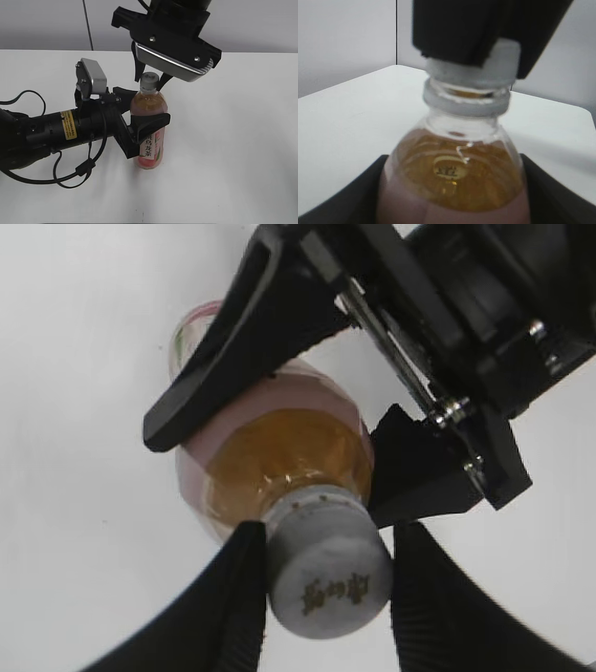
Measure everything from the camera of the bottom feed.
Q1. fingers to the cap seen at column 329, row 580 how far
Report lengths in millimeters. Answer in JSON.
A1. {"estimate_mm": 10}

